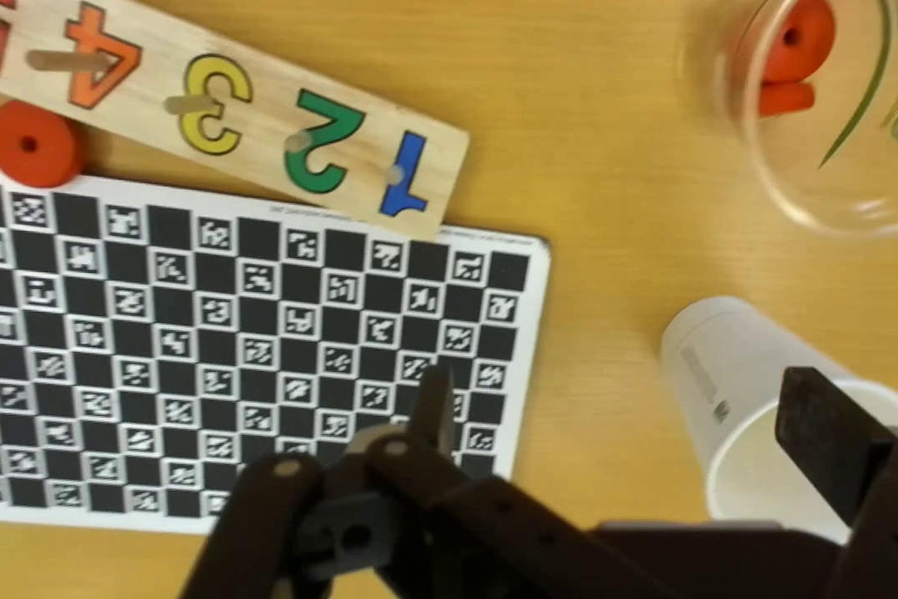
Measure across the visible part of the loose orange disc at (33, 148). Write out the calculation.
True span ≈ 3.3 cm
Endpoints: (21, 183), (48, 111)
Span in pixels = sqrt((48 - 21)^2 + (183 - 111)^2) = 77 px
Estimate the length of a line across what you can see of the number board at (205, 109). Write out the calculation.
True span ≈ 5.4 cm
Endpoints: (188, 160), (230, 39)
Span in pixels = sqrt((230 - 188)^2 + (160 - 39)^2) = 128 px
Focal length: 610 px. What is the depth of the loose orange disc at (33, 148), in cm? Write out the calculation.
Depth = focal length * true span / span in pixels = 610 * 3.3 / 77 = 26.1 cm
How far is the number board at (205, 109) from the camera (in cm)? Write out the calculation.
Depth = focal length * true span / span in pixels = 610 * 5.4 / 128 = 25.7 cm
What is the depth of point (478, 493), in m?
0.09
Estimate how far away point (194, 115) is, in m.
0.26
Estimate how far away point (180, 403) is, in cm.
31.7
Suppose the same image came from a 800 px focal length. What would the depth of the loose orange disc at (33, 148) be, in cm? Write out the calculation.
Depth = focal length * true span / span in pixels = 800 * 3.3 / 77 = 34.3 cm
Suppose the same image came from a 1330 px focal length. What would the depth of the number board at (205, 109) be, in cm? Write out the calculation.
Depth = focal length * true span / span in pixels = 1330 * 5.4 / 128 = 56.1 cm
